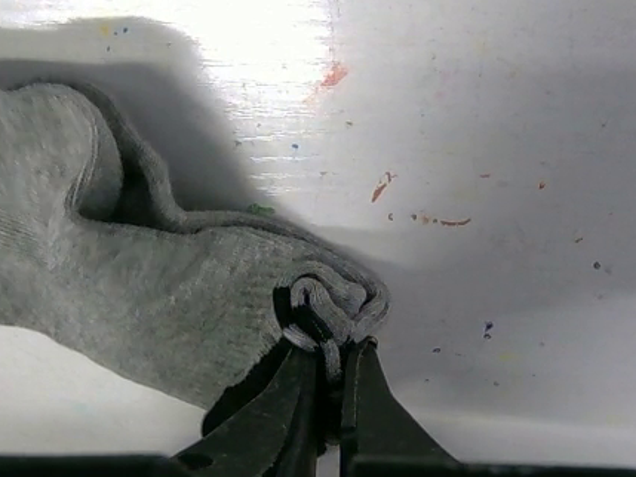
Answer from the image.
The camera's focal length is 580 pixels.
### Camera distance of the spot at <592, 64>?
about 10.9cm

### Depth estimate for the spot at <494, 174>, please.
about 12.6cm

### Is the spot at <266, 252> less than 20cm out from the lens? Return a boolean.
true

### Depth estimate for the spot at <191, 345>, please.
about 16.6cm

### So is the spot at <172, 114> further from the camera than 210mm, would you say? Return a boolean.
false

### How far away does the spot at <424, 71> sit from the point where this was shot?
about 11.6cm

